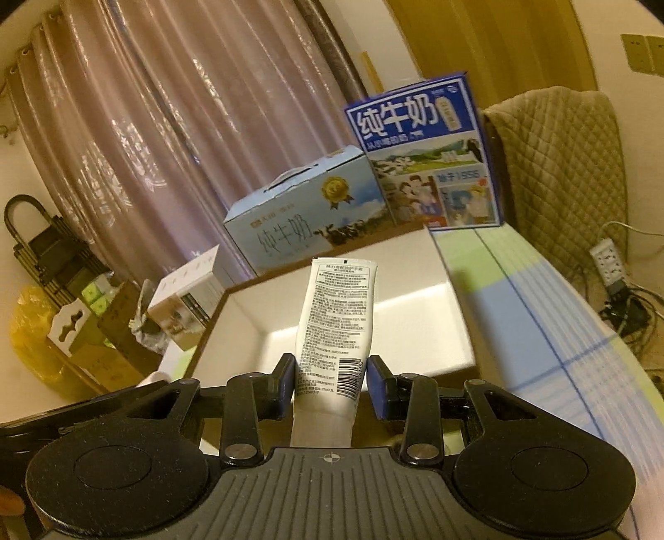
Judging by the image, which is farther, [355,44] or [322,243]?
[355,44]

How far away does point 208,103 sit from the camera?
3.755ft

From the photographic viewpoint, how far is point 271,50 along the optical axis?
1.037m

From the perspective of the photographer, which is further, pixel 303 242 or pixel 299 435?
pixel 303 242

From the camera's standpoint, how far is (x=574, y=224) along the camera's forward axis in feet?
1.906

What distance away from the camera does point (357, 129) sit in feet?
1.674

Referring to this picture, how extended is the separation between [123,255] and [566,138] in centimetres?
202.3

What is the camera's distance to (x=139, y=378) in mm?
1059

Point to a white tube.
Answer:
(337, 328)

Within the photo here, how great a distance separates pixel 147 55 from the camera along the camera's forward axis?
0.948 meters

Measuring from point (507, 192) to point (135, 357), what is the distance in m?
1.368

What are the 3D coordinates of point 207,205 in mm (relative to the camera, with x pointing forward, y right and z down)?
(1388, -603, -394)

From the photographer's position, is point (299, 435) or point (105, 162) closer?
point (299, 435)

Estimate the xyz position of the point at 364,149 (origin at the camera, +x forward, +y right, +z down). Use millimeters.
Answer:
(533, 62, -254)

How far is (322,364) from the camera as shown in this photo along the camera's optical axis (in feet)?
0.456

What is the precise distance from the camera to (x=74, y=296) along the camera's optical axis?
1.299m

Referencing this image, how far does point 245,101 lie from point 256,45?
277 millimetres

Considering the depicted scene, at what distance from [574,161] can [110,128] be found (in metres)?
1.882
